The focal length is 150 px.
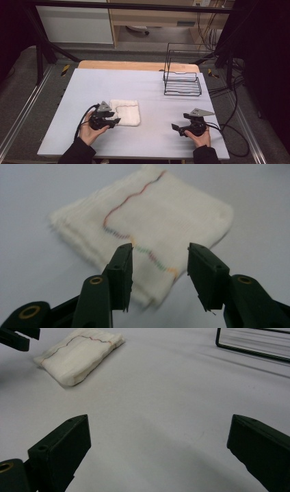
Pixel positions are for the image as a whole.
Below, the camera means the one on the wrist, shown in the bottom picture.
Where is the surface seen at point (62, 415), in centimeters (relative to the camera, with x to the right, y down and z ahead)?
(-11.0, 0.8, 19.6)

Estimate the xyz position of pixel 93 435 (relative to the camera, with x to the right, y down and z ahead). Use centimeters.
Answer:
(-5.8, 2.9, 16.7)

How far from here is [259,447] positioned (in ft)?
0.231

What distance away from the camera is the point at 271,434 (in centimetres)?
6.7

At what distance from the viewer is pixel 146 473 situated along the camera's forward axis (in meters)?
0.131

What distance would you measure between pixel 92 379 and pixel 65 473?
0.617 feet

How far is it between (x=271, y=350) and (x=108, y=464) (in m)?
0.244

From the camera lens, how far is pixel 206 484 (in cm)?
11.7

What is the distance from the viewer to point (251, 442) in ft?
0.244

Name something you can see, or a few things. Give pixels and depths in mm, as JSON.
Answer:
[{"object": "cloth", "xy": [81, 353], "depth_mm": 256}]

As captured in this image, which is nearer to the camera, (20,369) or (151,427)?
(151,427)

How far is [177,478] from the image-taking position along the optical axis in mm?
124

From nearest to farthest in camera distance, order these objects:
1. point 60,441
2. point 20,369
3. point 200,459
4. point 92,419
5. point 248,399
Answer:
point 60,441, point 200,459, point 248,399, point 92,419, point 20,369

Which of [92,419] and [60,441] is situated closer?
[60,441]

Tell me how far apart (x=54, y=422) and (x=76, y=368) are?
0.092m

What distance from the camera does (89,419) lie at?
0.182m

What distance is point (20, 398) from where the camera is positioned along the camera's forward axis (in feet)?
0.784

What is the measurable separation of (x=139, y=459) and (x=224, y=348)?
0.195 m
